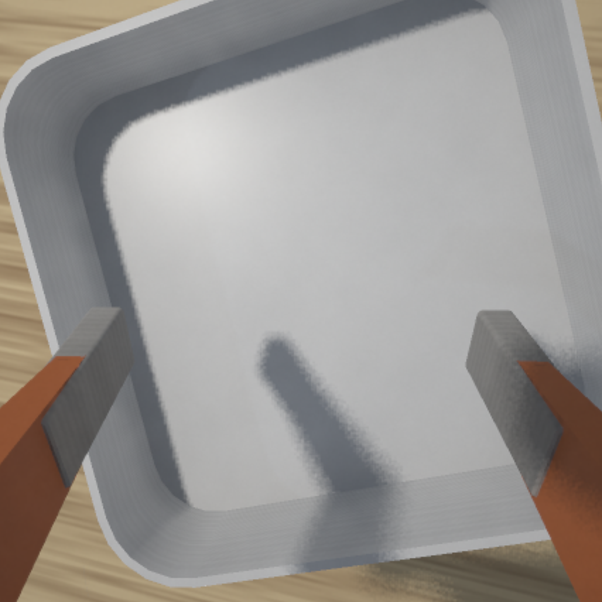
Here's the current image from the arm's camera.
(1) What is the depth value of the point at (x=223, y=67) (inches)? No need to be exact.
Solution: It's about 7 in away.
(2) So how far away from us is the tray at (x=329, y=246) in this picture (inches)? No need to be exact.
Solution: Estimated at 8 in.
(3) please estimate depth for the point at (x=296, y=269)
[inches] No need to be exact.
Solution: Around 8 in.
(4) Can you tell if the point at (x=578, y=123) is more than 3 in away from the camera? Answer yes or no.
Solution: yes
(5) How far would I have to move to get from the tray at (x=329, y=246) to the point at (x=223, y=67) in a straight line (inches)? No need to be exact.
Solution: About 4 in, straight-line.
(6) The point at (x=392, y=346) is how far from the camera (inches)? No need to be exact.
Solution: 8 in.
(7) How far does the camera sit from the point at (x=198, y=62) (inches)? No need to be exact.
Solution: Approximately 7 in.
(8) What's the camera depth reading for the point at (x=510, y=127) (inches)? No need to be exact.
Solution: Roughly 7 in from the viewpoint.
